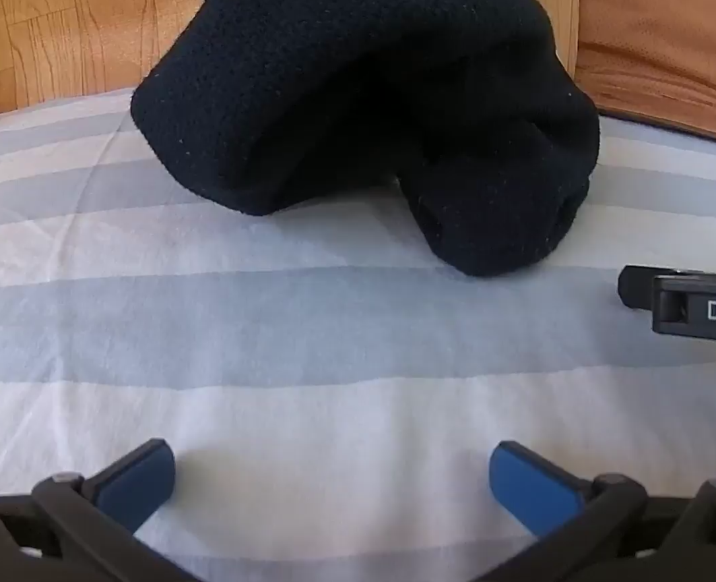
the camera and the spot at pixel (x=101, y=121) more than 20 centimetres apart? Yep
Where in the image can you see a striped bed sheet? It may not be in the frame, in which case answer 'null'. (x=259, y=353)
